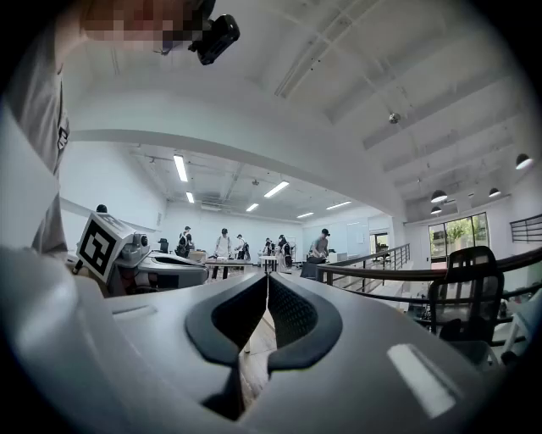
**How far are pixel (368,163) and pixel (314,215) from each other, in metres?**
Just about 3.988 m.

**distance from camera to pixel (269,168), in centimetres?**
153.6 cm.

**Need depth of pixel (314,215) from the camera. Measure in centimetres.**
Its depth is about 660.5 cm.

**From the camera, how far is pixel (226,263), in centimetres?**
The camera is 298.7 cm from pixel (226,263).

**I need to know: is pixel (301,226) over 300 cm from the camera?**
Yes

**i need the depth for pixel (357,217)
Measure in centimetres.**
That's 523.5 cm.

